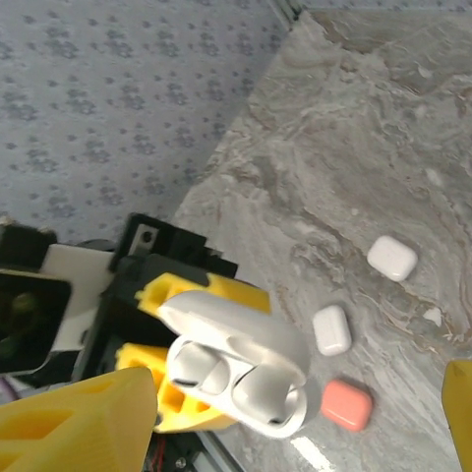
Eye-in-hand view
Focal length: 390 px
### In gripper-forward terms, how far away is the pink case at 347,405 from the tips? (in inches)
9.5 inches more.

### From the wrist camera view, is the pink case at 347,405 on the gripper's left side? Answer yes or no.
no

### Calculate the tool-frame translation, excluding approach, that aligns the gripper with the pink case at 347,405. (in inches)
Go 2.4 inches to the right and 11.2 inches down.

